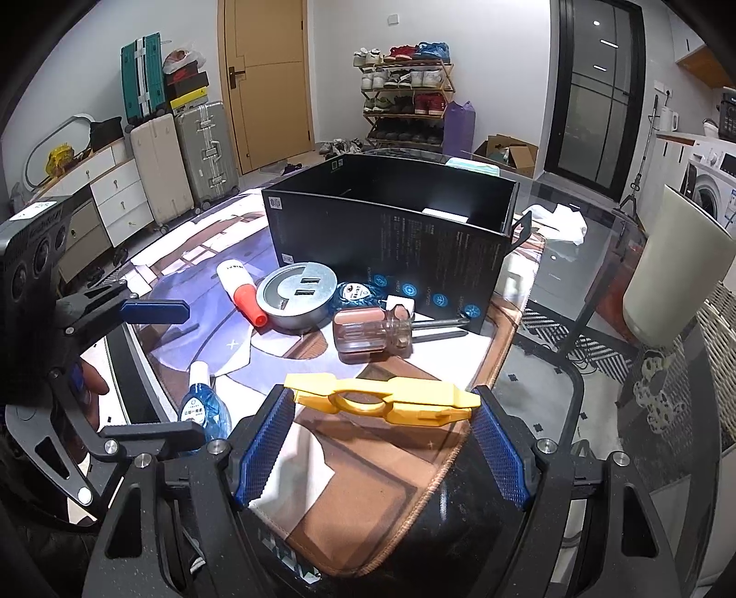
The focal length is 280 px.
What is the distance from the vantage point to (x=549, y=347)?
2.333 ft

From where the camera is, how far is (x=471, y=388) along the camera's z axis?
15.2 centimetres

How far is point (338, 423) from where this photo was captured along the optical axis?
0.456 feet

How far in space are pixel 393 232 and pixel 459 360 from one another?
0.086m

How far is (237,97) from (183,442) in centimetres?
265.0

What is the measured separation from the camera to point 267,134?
79.71 inches

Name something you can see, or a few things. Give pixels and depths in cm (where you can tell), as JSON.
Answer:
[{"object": "glass table", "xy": [594, 258]}, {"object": "shoe rack", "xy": [405, 92], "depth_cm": 154.2}, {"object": "crumpled cloth", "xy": [559, 221], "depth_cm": 28.8}, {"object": "wooden door", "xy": [267, 78]}, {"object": "pale bin", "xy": [672, 272]}]

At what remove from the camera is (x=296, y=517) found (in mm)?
103

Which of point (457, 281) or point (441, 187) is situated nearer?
point (457, 281)

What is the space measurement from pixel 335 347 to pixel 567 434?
64.4cm

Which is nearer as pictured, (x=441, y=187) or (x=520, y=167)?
(x=441, y=187)

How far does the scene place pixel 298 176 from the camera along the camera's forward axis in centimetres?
21.2

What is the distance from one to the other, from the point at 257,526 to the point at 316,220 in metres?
0.186

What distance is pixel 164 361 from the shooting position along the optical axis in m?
0.163

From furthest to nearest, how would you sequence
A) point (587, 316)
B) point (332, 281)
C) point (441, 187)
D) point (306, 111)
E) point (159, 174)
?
1. point (306, 111)
2. point (159, 174)
3. point (587, 316)
4. point (441, 187)
5. point (332, 281)

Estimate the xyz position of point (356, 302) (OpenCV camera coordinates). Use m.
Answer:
(-0.016, -0.010, 0.179)

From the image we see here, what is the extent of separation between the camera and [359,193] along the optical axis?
0.930ft

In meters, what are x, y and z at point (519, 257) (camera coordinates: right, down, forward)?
(0.134, -0.060, 0.249)
